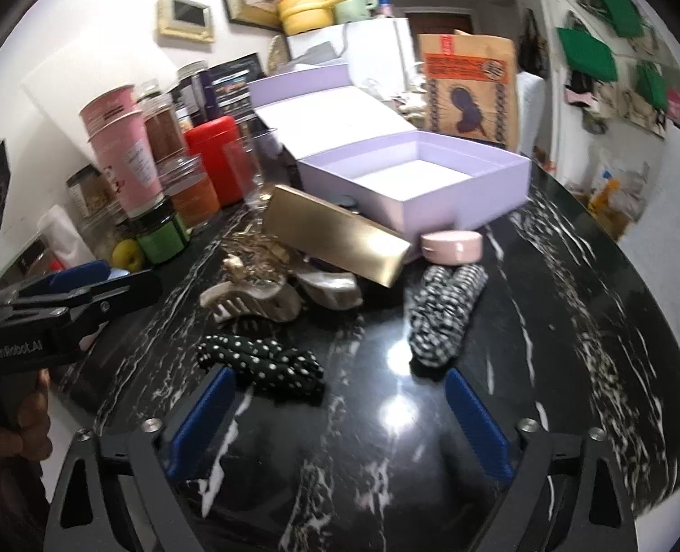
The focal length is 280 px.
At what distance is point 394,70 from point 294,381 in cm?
121.2

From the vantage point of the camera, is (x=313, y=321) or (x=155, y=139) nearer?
(x=313, y=321)

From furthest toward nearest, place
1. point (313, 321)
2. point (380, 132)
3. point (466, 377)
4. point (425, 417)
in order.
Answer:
1. point (380, 132)
2. point (313, 321)
3. point (425, 417)
4. point (466, 377)

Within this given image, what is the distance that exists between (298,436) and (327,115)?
0.47 metres

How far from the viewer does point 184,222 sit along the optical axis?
36.2 cm

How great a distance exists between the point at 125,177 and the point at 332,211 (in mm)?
285

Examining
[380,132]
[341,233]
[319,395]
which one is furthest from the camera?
[380,132]

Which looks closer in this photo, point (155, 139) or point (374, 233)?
point (374, 233)

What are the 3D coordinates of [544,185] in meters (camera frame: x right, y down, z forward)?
(0.318, -0.146, 0.330)

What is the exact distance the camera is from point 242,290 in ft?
0.63

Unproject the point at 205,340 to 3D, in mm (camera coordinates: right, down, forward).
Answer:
(-95, 45, 176)

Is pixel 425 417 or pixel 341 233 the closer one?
pixel 425 417

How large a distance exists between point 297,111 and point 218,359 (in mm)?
448

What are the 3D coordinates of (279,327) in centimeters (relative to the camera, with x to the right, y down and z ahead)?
(-4.6, 3.9, 20.4)

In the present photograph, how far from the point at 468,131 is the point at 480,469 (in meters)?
0.45

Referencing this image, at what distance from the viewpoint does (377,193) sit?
0.22m

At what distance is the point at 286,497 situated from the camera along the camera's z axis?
107 millimetres

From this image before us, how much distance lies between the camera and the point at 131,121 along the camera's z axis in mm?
226

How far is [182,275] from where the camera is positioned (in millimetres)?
295

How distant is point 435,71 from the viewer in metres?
0.34

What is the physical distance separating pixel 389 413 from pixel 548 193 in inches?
15.02

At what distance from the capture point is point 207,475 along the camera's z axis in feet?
0.39

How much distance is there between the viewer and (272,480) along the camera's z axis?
115 millimetres
